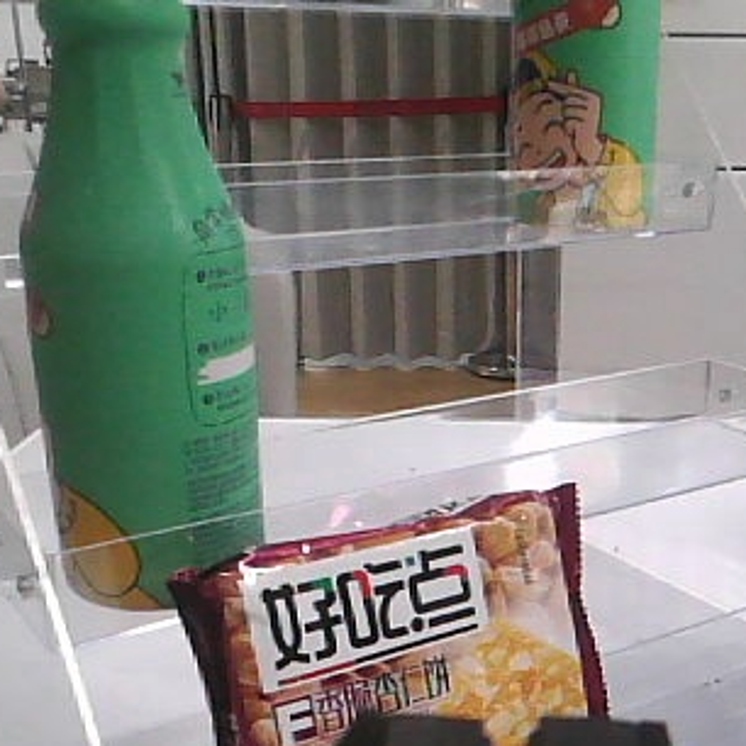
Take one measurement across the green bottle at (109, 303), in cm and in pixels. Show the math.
Actual size: about 6.4 cm
Opposite edges: (27, 311), (248, 290)
Size in the image = sqrt((248 - 27)^2 + (311 - 290)^2) = 222 px
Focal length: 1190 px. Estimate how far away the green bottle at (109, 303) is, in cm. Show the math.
Depth = focal length * actual size / size in the image = 1190 * 6.4 / 222 = 34.3 cm
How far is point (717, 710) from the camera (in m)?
0.526
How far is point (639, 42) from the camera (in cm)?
50.8
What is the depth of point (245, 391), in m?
0.377
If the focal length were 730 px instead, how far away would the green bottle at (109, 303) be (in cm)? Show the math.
Depth = focal length * actual size / size in the image = 730 * 6.4 / 222 = 21.0 cm
